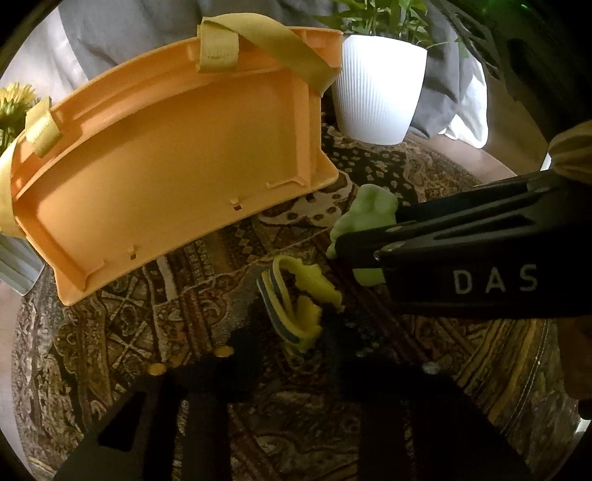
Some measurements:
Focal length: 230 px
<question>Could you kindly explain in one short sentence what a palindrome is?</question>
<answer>A palindrome is a word or phrase that reads the same forwards and backwards.</answer>
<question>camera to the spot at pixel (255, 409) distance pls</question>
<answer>0.096 m</answer>
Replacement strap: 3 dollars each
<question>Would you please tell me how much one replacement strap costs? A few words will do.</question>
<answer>3 dollars each</answer>
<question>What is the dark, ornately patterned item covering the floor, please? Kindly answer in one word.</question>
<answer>Rug</answer>
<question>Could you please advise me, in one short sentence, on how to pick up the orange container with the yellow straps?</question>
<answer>Grip it firmly by its rim or straps and lift it slowly so it doesn't tip.</answer>
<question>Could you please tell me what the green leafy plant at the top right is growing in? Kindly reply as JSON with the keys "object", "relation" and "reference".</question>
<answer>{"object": "green leafy plant", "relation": "in", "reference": "white pot"}</answer>
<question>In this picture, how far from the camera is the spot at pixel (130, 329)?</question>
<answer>0.124 m</answer>
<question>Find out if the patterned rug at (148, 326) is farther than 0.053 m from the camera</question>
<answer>yes</answer>
